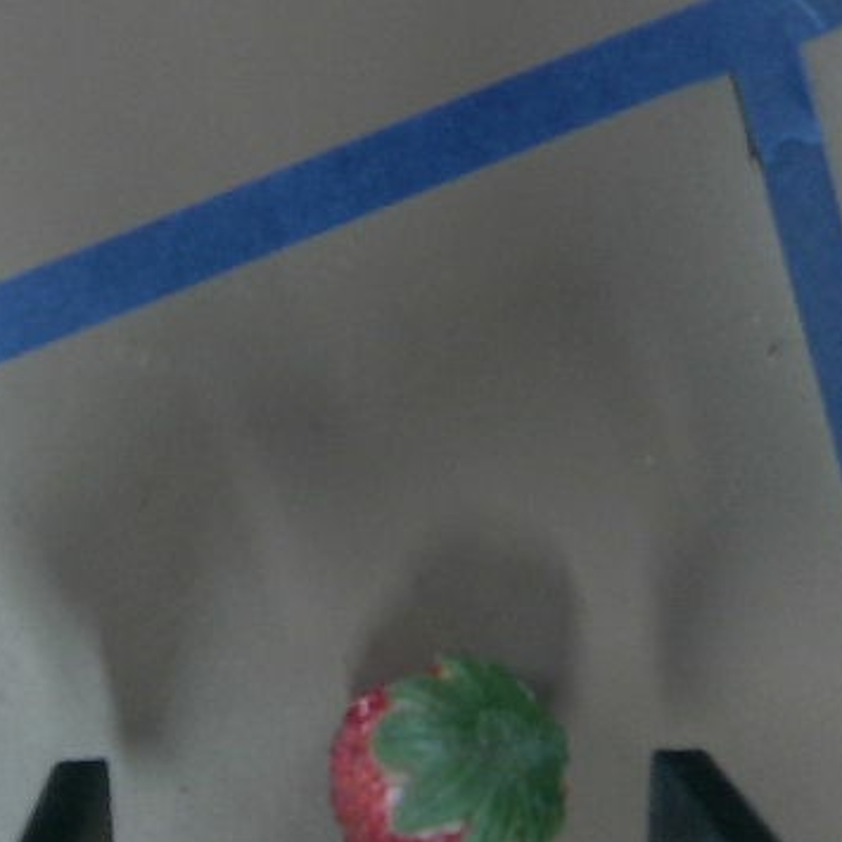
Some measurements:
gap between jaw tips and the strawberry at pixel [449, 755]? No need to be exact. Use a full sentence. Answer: The strawberry at pixel [449, 755] lies roughly 3 cm from the fingertips.
